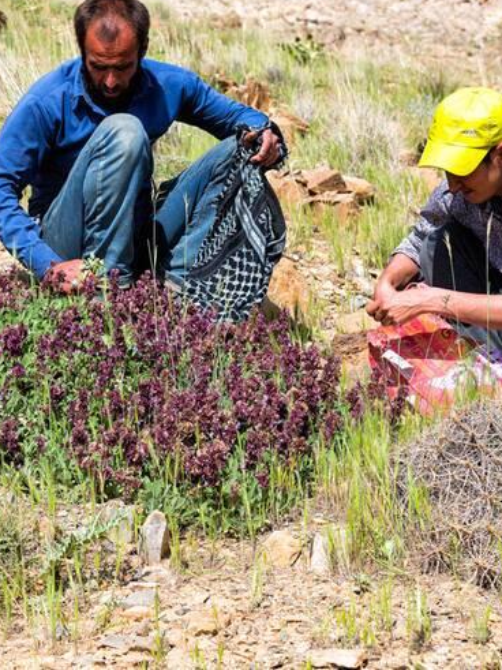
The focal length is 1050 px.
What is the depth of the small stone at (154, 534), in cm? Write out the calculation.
Edges: (154, 510), (154, 565)
Real span ≈ 16.1 cm
Span in the image = 565 − 510 = 55 px
Depth = focal length × real span / span in the image = 1050 × 16.1 / 55 = 307.4 cm
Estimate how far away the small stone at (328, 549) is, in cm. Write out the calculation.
Edges: (328, 525), (328, 574)
Real span ≈ 14.0 cm
Span in the image = 574 − 525 = 49 px
Depth = focal length × real span / span in the image = 1050 × 14.0 / 49 = 300.0 cm
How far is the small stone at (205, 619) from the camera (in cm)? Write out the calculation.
Edges: (186, 620), (230, 620)
Real span ≈ 11.2 cm
Span in the image = 230 − 186 = 44 px
Depth = focal length × real span / span in the image = 1050 × 11.2 / 44 = 267.3 cm
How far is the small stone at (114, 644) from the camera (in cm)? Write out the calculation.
Edges: (100, 639), (130, 645)
Real span ≈ 7.9 cm
Span in the image = √((130 − 100)² + (645 − 639)²) = 31 px
Depth = focal length × real span / span in the image = 1050 × 7.9 / 31 = 267.6 cm
